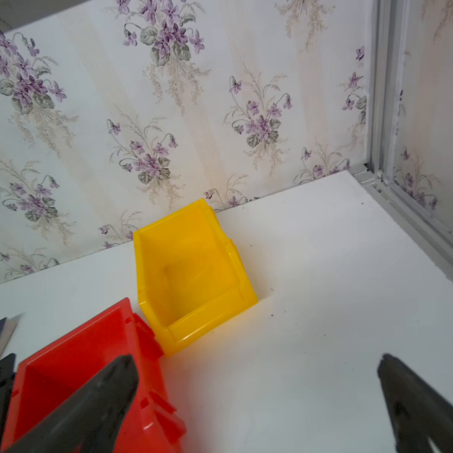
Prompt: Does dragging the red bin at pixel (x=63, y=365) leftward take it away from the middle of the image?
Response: Yes

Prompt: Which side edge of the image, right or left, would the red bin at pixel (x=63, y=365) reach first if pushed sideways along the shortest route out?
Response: Left

